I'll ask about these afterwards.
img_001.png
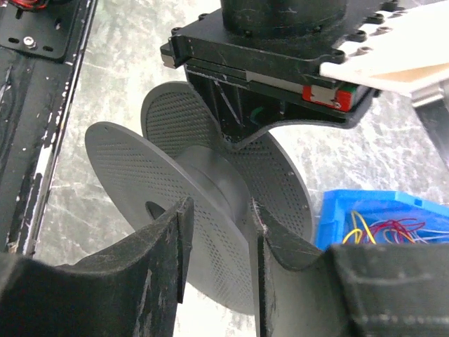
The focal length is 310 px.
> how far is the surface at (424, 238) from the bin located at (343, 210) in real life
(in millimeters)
162
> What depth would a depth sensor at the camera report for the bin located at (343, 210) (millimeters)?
368
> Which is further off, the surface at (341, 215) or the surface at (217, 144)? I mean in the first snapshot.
surface at (341, 215)
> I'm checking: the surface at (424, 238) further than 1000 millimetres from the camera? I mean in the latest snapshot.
nope
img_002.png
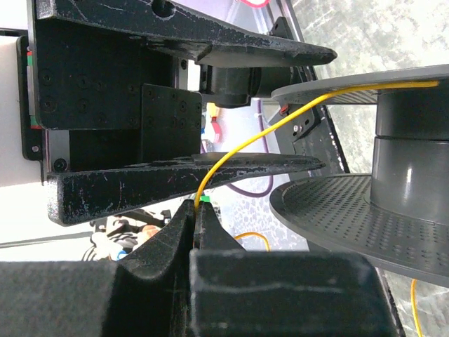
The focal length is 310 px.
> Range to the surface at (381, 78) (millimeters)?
109
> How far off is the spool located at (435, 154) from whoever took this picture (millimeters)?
146
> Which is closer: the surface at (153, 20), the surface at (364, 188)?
surface at (153, 20)
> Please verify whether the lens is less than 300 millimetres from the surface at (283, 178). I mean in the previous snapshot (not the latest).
yep
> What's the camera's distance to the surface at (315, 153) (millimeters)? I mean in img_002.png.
442
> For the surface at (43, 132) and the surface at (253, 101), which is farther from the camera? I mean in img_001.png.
surface at (43, 132)
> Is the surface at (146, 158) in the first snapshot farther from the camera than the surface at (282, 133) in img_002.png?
nope
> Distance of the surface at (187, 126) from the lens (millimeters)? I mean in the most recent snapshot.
176
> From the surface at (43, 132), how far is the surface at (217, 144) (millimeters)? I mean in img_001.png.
227
